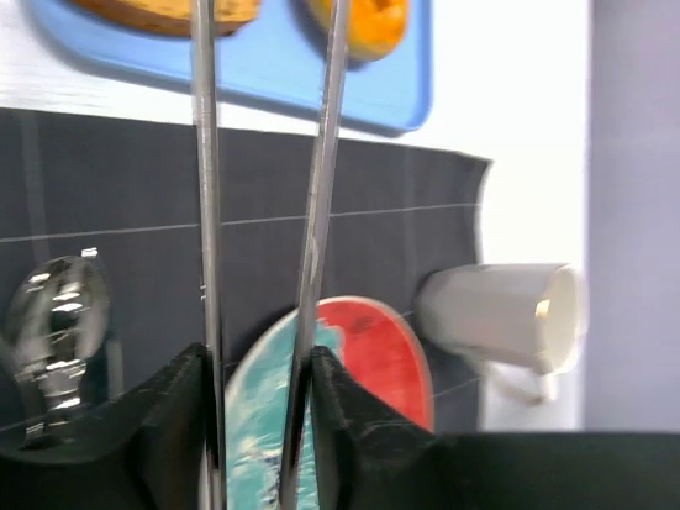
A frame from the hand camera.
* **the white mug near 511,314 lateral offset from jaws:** 176 millimeters to the right
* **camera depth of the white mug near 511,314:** 351 millimeters
